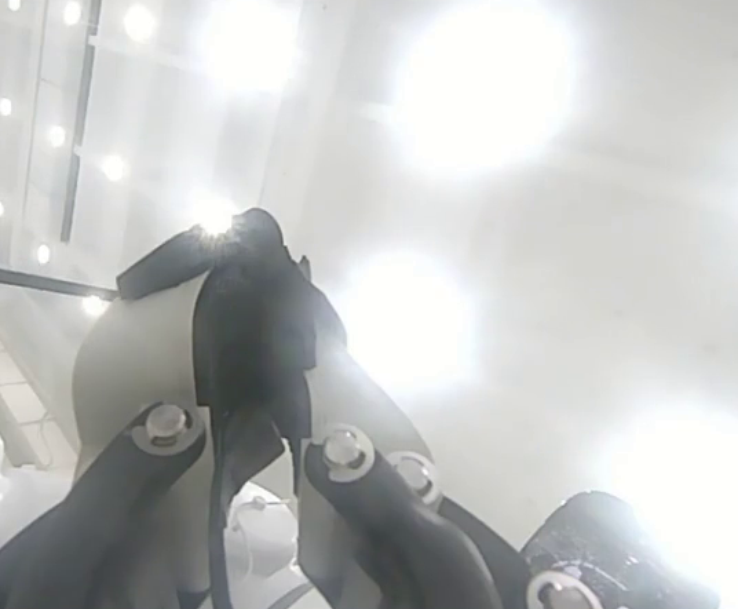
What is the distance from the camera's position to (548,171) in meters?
4.030

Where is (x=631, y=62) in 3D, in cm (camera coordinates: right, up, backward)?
(142.4, 137.2, -374.8)

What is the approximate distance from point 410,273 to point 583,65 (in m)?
1.686

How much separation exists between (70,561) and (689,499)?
14.008 feet

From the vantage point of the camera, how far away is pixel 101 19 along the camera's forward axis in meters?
5.847

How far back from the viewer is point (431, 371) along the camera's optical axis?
14.993ft

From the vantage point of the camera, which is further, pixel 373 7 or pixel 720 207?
pixel 373 7

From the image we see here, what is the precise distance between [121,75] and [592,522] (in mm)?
6293

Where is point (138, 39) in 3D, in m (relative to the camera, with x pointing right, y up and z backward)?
(-2.294, 2.606, -5.676)

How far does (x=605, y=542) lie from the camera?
0.649 metres

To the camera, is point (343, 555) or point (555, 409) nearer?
point (343, 555)

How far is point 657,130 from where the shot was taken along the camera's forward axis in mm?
3688

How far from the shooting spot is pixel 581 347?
13.090ft

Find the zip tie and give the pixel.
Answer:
(29, 280)

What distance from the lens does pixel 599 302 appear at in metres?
3.913

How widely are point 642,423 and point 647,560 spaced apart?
137.61 inches

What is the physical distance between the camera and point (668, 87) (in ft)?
11.982

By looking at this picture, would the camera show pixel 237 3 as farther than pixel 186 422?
Yes
